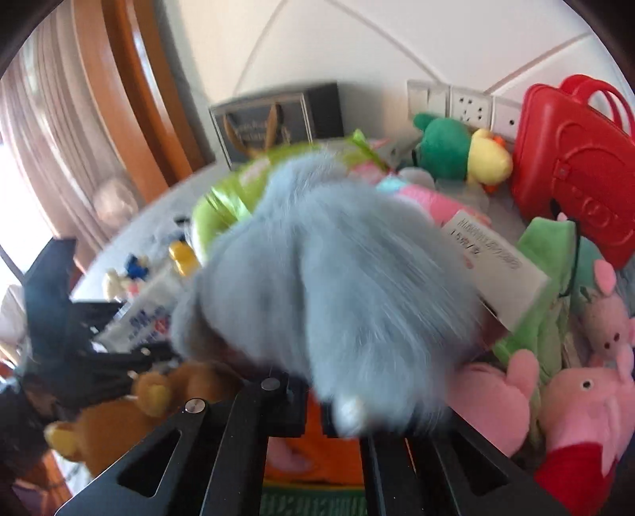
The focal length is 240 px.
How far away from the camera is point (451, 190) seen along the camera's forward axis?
0.33 metres

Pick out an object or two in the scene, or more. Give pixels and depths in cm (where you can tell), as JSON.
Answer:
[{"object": "pink pig plush", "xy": [584, 413]}, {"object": "white box", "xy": [500, 270]}, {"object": "grey furry plush", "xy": [337, 278]}, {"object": "green-and-yellow plush", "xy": [460, 155], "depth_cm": 31.2}]

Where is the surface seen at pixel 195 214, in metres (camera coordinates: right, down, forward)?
(-0.122, -0.059, 0.230)

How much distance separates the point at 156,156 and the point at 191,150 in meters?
0.13

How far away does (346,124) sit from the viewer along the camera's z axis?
1.519ft

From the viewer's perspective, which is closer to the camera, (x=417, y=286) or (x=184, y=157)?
(x=417, y=286)

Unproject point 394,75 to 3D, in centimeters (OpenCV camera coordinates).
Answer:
(15.4, -36.6, 33.2)

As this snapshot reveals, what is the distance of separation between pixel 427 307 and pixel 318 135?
42.7 centimetres

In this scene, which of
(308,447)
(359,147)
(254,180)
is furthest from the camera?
(359,147)

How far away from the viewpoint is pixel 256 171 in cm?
17.9

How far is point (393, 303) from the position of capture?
6.4 cm

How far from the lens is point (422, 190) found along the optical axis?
140 millimetres

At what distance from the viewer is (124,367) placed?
13.7cm

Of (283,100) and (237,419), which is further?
(283,100)

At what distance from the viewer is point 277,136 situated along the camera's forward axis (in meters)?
0.42

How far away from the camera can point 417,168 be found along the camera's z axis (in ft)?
1.09

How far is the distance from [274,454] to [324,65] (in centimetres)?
58.2

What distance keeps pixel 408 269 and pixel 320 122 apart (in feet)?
1.39
